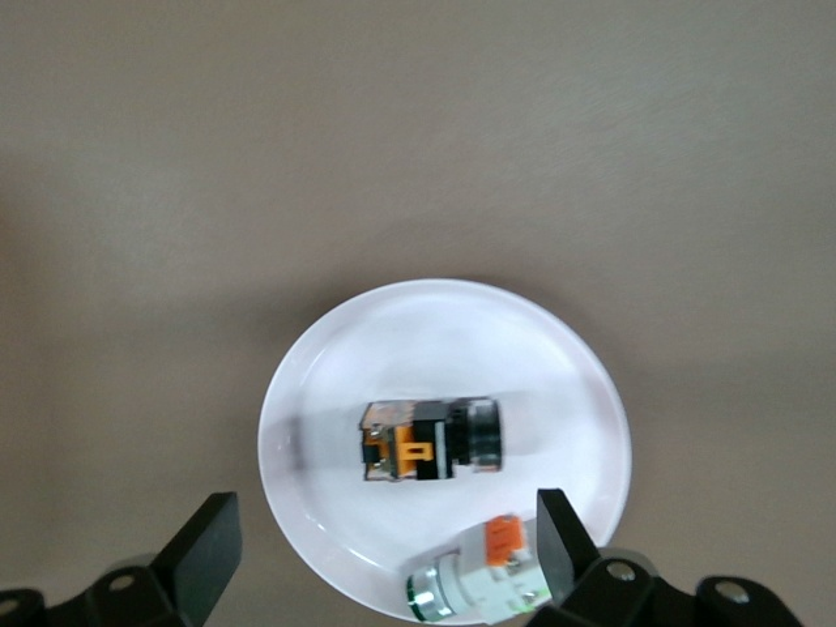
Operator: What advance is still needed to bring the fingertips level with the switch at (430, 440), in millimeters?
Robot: 66
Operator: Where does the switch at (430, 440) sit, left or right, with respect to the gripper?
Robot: right
